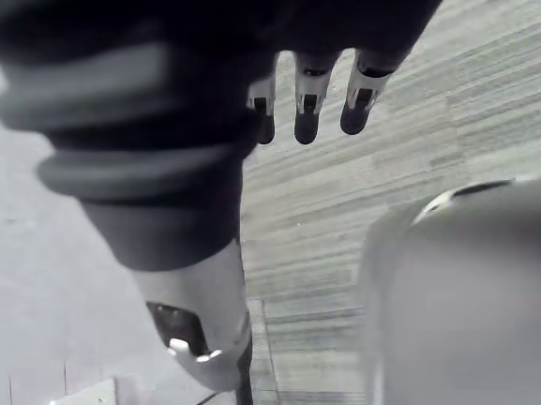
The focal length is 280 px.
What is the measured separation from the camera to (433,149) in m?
0.54

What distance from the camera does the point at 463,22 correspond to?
545 millimetres

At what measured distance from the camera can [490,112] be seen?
0.51 metres

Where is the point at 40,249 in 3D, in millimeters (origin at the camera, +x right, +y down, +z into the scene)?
(-313, 65, 379)

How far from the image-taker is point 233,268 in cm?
6.5

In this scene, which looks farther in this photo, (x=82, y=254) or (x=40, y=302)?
(x=82, y=254)

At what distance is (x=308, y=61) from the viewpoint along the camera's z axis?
0.13 m

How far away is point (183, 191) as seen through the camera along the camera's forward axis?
4.7cm

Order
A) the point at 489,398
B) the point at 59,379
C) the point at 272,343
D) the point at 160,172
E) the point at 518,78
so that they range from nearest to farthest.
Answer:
the point at 160,172
the point at 489,398
the point at 59,379
the point at 518,78
the point at 272,343

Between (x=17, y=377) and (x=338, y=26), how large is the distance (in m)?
0.48

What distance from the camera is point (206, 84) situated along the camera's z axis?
0.146ft

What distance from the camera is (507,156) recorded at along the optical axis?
487 mm

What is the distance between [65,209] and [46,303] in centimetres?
13.5

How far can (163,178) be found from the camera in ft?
0.15

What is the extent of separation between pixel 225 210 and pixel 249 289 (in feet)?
2.21

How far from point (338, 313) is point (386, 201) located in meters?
0.25

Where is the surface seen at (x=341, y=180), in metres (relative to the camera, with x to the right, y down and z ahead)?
(0.155, -0.048, 0.617)

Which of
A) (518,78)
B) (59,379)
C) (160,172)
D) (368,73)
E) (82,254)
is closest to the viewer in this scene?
(160,172)

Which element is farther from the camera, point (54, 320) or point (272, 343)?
point (272, 343)

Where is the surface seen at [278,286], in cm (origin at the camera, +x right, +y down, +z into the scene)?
(2.0, 19.6, 65.6)

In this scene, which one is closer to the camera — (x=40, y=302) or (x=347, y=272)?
(x=40, y=302)

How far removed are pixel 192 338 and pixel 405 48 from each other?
0.10 meters

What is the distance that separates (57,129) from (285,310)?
652 millimetres
